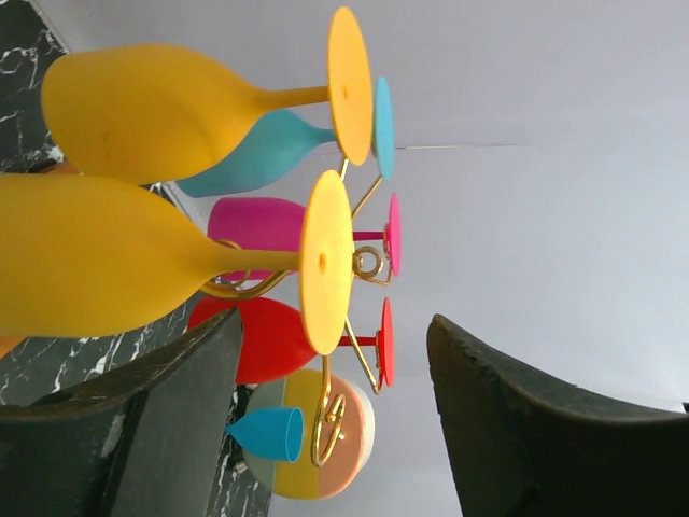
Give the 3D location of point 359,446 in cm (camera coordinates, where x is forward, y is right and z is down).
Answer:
(75.6, 4.0, 33.3)

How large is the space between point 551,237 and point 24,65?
69.7 centimetres

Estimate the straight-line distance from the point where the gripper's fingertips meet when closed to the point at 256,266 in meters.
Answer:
0.051

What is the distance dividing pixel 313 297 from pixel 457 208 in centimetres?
51.3

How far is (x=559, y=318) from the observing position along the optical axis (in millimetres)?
837

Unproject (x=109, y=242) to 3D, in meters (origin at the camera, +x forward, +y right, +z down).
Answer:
(0.172, -0.093, -0.008)

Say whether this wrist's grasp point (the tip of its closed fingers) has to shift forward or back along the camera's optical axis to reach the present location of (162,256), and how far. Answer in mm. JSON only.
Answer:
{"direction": "forward", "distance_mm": 30}

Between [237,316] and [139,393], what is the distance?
6.3 centimetres

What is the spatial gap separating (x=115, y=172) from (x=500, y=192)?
50.0 cm

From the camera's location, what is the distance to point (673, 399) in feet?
3.455

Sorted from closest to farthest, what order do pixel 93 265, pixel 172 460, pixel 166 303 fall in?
pixel 172 460, pixel 93 265, pixel 166 303

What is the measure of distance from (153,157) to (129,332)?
1.230 ft

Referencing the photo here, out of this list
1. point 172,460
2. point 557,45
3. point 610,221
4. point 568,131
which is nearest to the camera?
point 172,460

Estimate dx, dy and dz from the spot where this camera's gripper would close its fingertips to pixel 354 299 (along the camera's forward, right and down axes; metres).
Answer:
(0.730, 0.039, 0.061)

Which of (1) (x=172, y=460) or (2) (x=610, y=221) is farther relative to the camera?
(2) (x=610, y=221)

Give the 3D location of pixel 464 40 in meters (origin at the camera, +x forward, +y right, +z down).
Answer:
(0.426, 0.130, -0.225)

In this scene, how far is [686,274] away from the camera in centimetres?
67.7

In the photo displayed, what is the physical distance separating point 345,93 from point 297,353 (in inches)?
8.76

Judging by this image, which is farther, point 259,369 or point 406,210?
point 406,210

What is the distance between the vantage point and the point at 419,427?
1082 mm

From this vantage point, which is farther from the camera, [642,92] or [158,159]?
[642,92]

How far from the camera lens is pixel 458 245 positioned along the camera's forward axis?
0.694 m

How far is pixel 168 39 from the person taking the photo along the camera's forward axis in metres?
0.452

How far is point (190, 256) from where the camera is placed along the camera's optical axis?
0.183 meters

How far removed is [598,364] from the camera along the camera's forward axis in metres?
0.976

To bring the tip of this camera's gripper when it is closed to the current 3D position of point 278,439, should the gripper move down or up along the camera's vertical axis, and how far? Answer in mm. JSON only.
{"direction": "down", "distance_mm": 250}

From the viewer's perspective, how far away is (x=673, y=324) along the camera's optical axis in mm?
806
